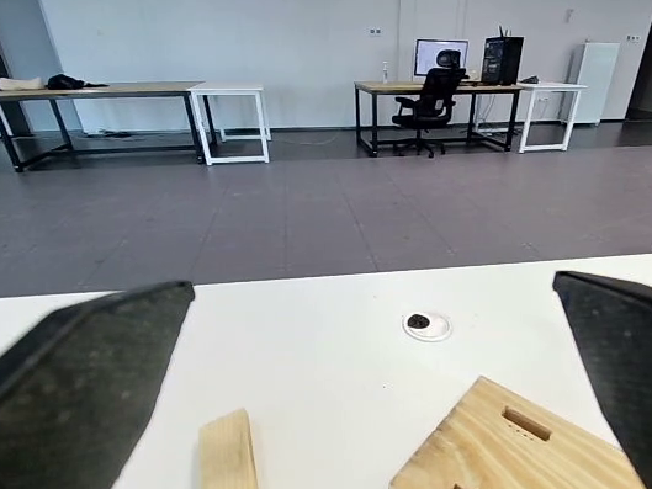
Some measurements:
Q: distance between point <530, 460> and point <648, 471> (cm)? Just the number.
24.4
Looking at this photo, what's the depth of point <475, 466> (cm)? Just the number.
25.4
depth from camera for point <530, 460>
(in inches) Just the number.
10.0
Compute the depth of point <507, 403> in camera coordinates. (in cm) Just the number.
30.5
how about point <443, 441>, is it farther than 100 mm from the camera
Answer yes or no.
Yes.
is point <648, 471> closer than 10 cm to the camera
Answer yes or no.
Yes.
